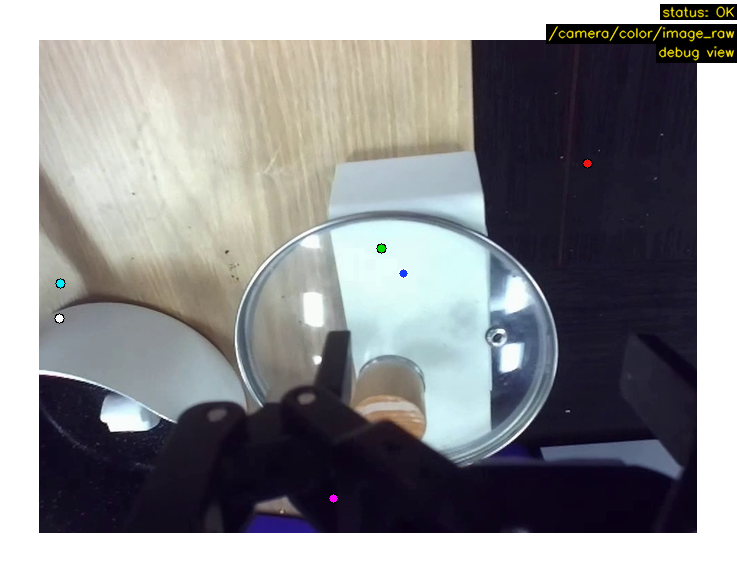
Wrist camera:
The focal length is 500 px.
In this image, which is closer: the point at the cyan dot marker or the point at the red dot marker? the point at the cyan dot marker
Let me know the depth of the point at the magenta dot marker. ~10.2 centimetres
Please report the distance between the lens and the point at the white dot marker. ~33.3 centimetres
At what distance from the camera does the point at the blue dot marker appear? ~24.3 centimetres
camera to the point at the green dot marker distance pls ~23.9 centimetres
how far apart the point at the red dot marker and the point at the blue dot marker ~84.2 centimetres
